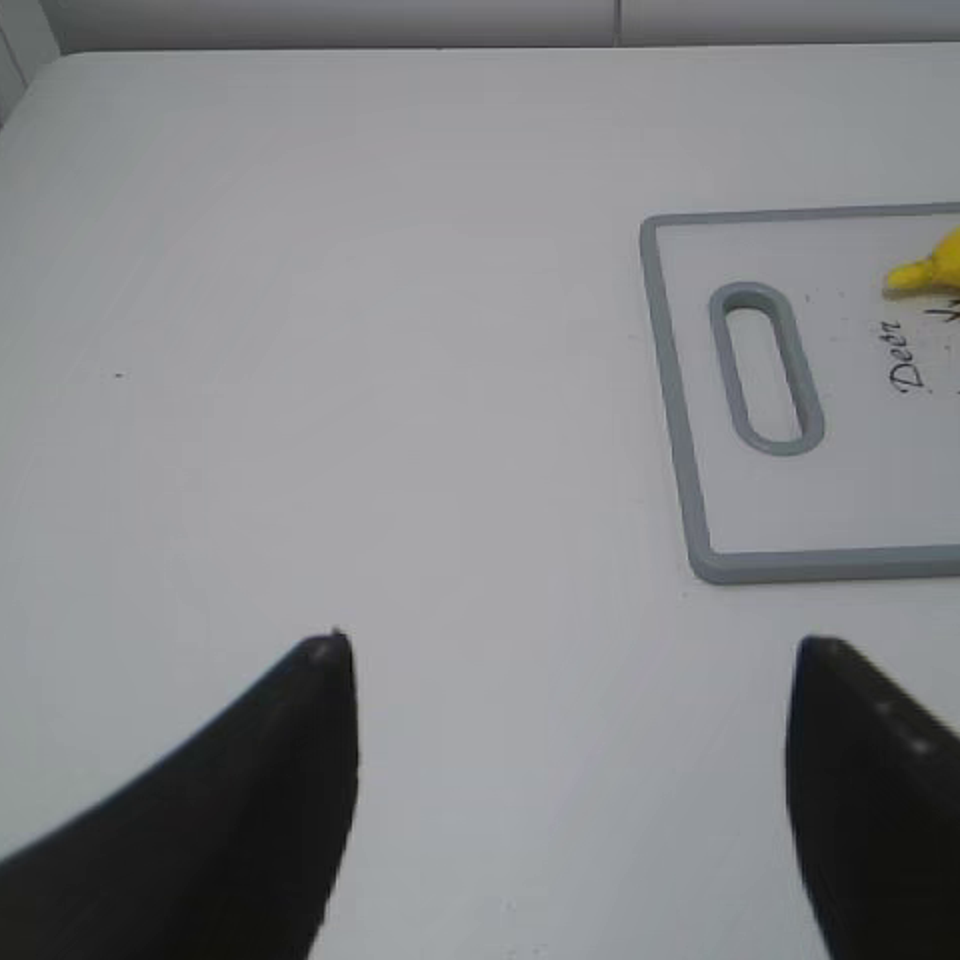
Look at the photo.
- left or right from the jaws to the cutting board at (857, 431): right
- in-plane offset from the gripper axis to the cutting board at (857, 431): 12.8 cm right, 6.9 cm down
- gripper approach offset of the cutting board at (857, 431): 30.4 cm
